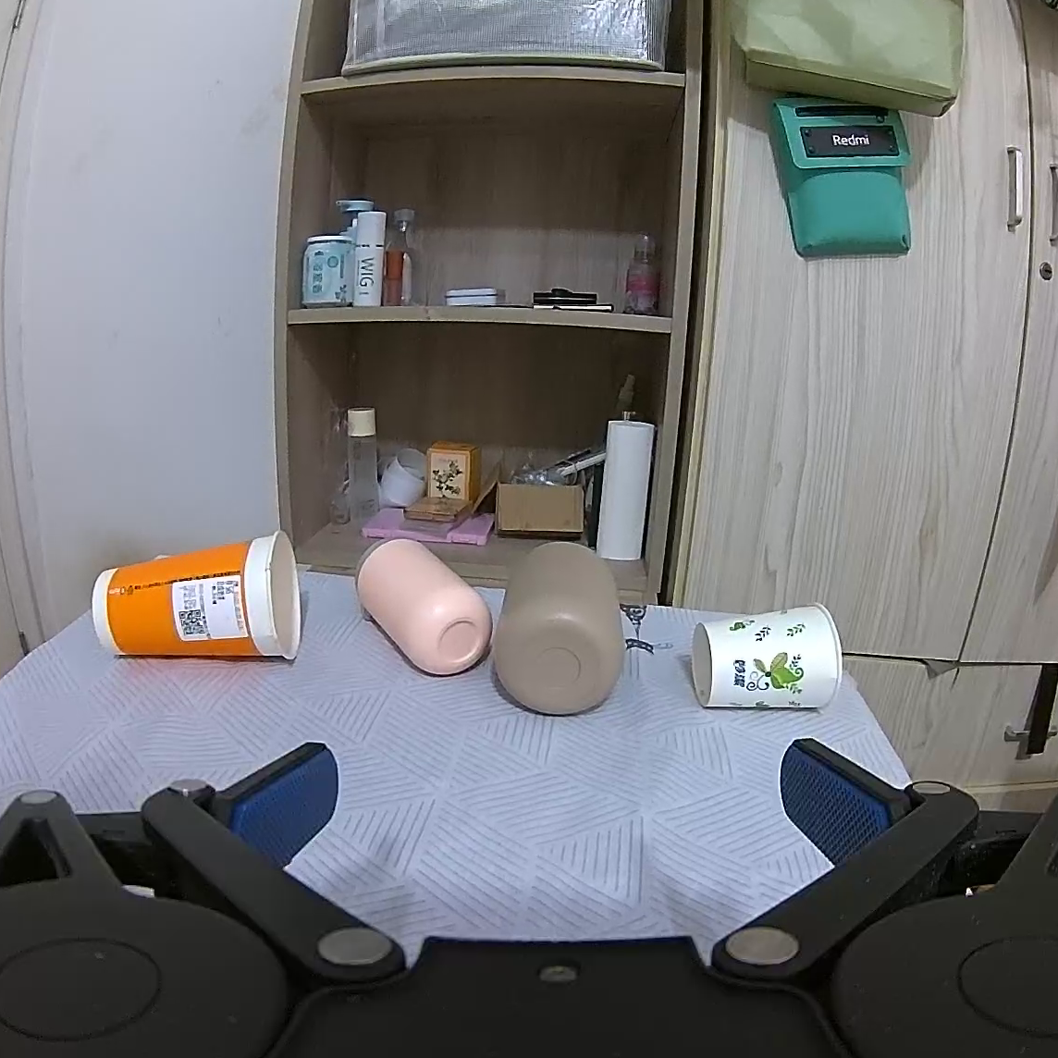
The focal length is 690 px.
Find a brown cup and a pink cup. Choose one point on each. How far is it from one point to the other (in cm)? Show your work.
Brown cup: pixel (559, 632), depth ≈ 37.0 cm
Pink cup: pixel (427, 614), depth ≈ 40.6 cm
Gap across the image ≈ 7.9 cm
Depth gap = 40.6 - 37.0 = 3.6 cm
Distance = √(gap across the image² + depth gap²) = √(7.9² + 3.6²) = 8.7 cm
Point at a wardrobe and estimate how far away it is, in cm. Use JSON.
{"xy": [980, 368], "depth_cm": 63.4}
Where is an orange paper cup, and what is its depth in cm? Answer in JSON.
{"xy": [199, 611], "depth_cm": 38.1}
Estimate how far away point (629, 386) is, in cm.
97.3
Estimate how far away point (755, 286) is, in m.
0.63
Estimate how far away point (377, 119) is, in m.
0.77
